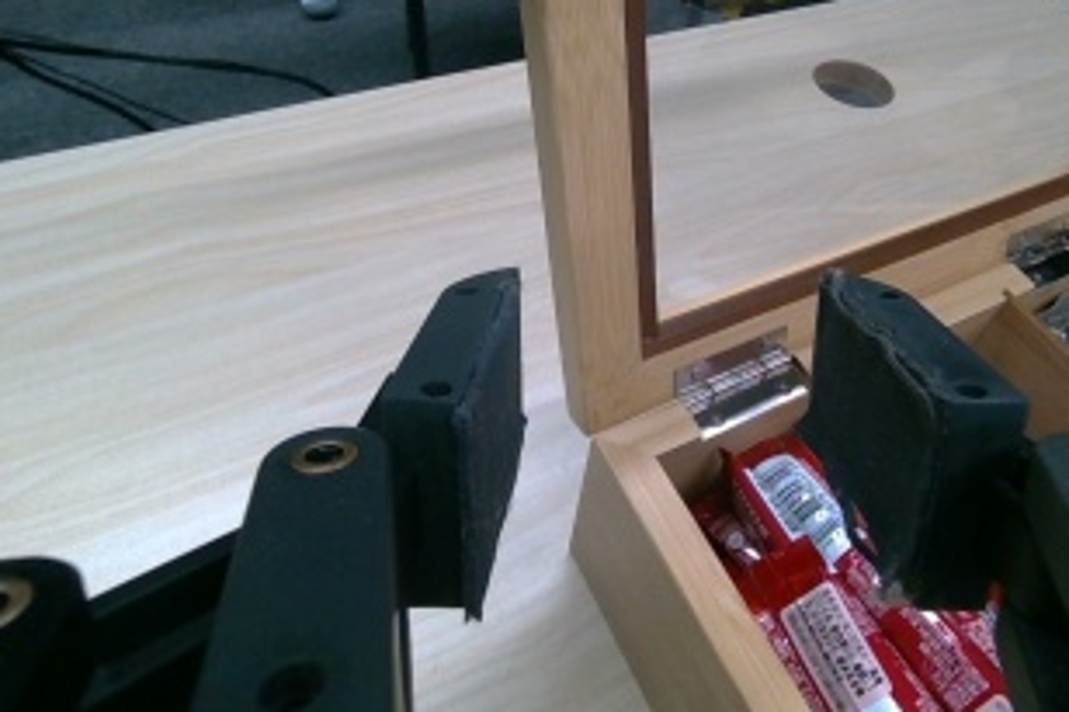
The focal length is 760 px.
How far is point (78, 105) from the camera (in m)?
1.280
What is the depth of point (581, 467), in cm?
27.0
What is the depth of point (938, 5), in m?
0.206
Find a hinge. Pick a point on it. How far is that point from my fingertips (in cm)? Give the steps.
Where the fingertips would meet: pixel (671, 345), depth ~ 11.4 cm
Hinge: pixel (747, 380), depth ~ 21.1 cm
Forward = object depth - fingertip depth = 21.1 - 11.4 = 9.7 cm
Right of the fingertips ~ 3.0 cm
Down from the fingertips ~ 1.6 cm
Distance = sqrt(forward**2 + right**2 + down**2) = sqrt(9.7**2 + 3.0**2 + 1.6**2) = 10.3 cm
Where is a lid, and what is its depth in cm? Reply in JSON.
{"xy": [886, 126], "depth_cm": 21.4}
